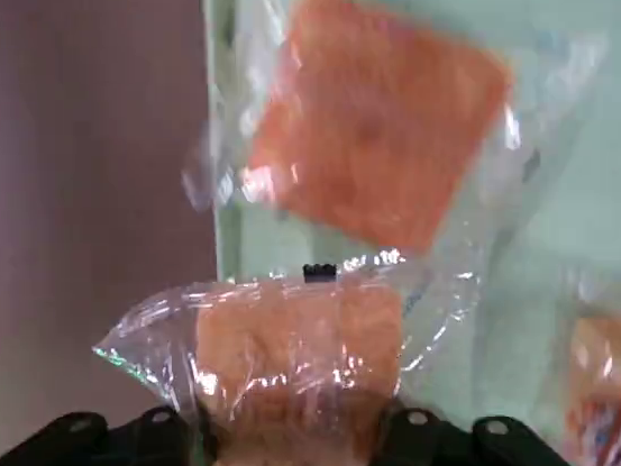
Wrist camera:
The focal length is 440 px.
> Find out if the spot at pixel (362, 451) is farther than 30 cm from the camera
no
> I need to know which of the spot at pixel (402, 91) and the spot at pixel (241, 106) is farther from the camera.
the spot at pixel (241, 106)
> Is the spot at pixel (374, 210) in excess of 6.6 cm from the lens?
yes
> How much is the distance from the spot at pixel (362, 451) to the spot at pixel (374, 210)?
roughly 7.6 cm
> How far does the camera sit from the spot at pixel (533, 302)?
roughly 20.8 cm
